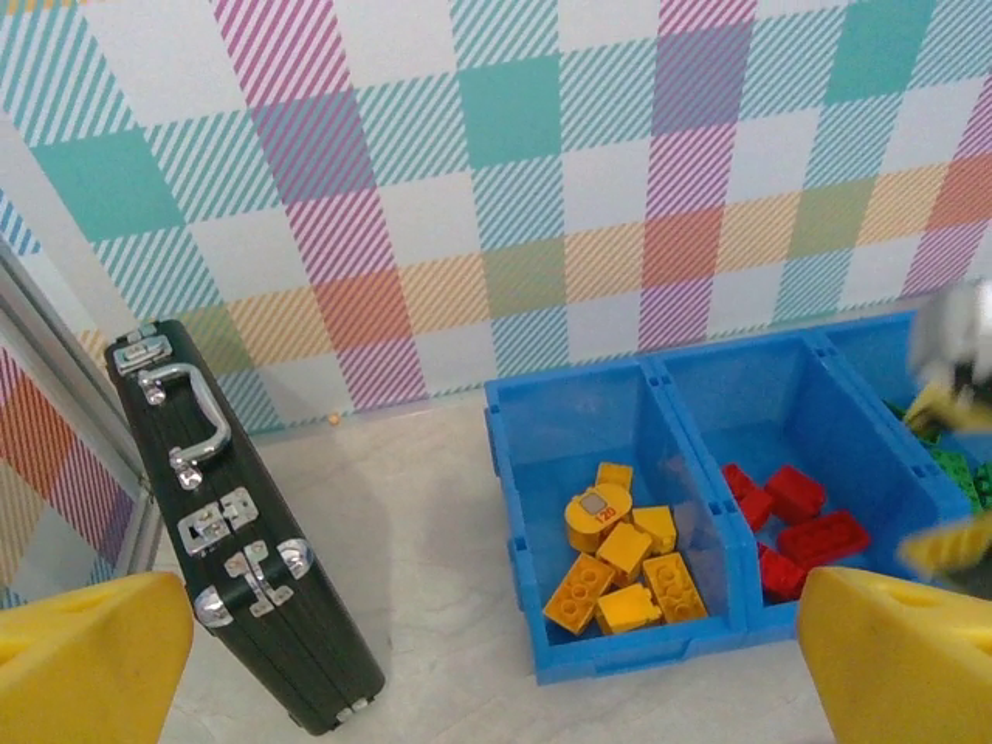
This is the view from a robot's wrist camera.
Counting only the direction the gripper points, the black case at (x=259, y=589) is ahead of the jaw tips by 16.9 centimeters.
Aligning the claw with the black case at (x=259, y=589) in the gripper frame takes 12.0 centimeters to the left and 17.0 centimeters down.
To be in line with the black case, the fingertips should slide 12.0 centimeters to the left.
